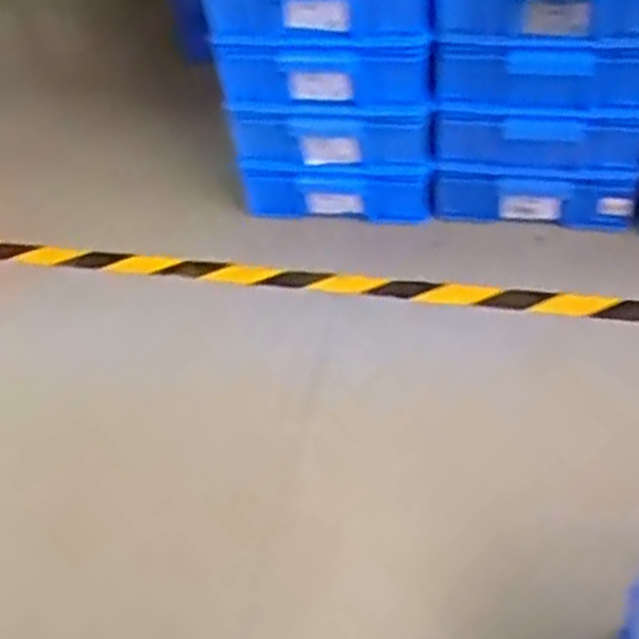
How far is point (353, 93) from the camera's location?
1.147m

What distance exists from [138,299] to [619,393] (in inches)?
26.88

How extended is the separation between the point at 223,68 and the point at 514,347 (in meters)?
0.555

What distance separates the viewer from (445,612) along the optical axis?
0.950 m

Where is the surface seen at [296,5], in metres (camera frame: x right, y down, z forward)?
(-0.028, -0.394, 1.068)

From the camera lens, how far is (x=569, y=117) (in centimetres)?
110.0

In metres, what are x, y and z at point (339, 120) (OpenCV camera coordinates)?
(0.029, -0.279, 1.186)

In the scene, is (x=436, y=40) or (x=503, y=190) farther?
(x=503, y=190)

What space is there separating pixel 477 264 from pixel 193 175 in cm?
82.5

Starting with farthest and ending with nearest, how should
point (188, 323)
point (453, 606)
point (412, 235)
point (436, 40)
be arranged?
point (412, 235)
point (188, 323)
point (436, 40)
point (453, 606)

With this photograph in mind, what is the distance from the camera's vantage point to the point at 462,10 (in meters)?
1.035

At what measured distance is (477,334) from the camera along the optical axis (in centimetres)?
115.4

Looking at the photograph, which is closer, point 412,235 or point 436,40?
point 436,40

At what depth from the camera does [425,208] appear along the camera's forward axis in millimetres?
1285

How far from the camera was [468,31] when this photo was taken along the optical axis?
1.053m

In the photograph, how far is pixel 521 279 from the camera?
1.269 m

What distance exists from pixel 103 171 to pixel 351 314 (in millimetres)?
958

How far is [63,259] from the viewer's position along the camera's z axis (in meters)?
1.316

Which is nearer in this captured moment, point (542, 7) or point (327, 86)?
point (542, 7)

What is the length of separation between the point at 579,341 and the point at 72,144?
1.250 m

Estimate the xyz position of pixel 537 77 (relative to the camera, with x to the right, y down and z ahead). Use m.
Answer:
(0.280, -0.310, 1.076)

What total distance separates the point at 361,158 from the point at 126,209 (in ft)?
2.829

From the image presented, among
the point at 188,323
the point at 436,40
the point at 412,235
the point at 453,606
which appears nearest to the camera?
the point at 453,606
